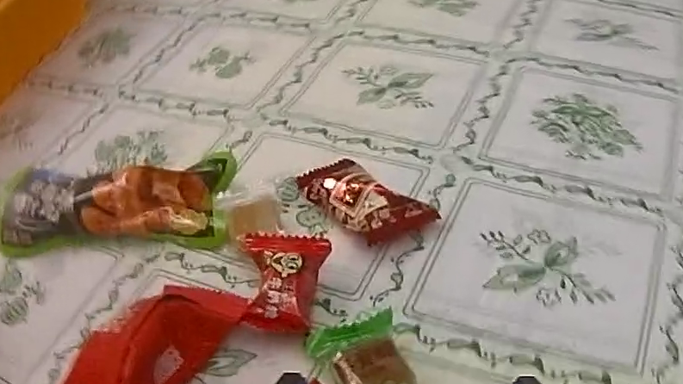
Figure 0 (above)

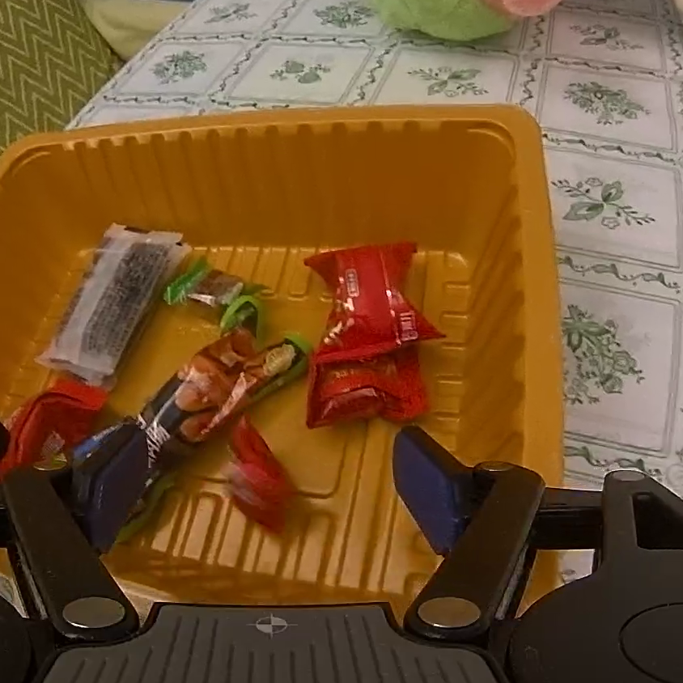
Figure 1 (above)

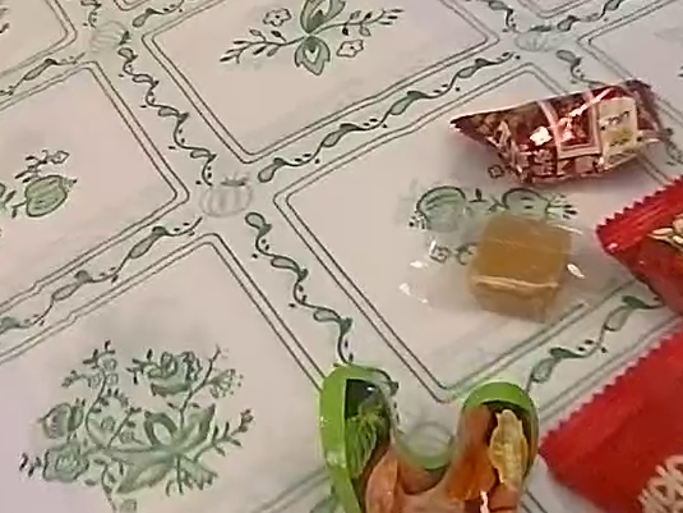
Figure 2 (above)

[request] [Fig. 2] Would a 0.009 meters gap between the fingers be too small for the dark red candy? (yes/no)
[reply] yes
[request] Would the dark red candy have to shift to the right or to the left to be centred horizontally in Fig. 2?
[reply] left
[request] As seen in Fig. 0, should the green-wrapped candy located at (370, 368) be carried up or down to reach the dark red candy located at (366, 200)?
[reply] up
